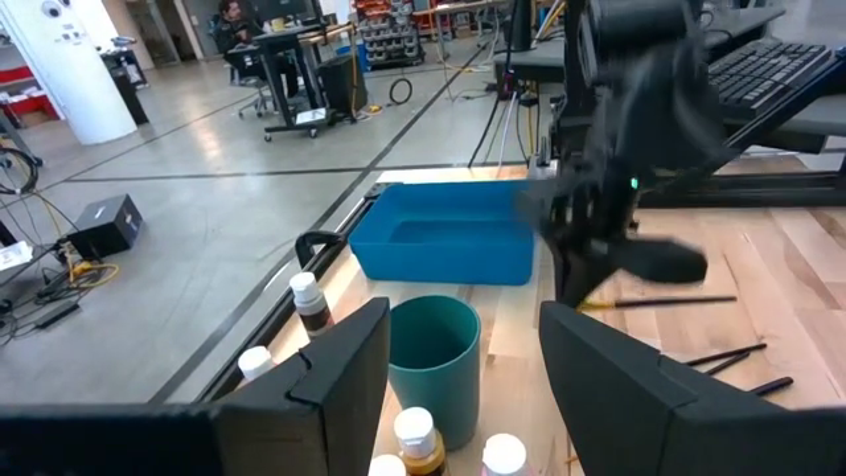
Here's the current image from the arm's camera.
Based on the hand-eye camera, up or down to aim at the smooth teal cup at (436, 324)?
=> down
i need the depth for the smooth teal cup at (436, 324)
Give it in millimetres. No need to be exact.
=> around 378 millimetres
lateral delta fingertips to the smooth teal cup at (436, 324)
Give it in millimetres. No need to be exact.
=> left by 2 millimetres
